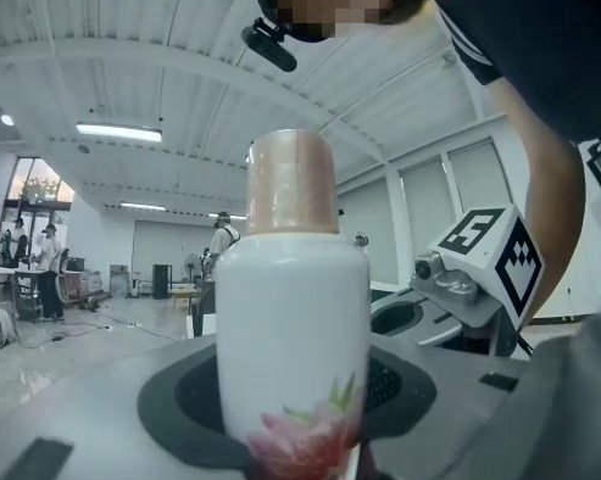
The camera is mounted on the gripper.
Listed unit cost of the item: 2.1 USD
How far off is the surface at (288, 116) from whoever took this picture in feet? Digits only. 7.7
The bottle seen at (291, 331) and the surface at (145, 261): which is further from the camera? surface at (145, 261)
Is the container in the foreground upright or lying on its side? The container in the foreground is upright.
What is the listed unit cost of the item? 2.1 USD
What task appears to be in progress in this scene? Handling a bottle with a gripper.
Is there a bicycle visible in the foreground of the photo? No, there is not.
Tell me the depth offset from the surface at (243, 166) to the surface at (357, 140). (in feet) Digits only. -2.7
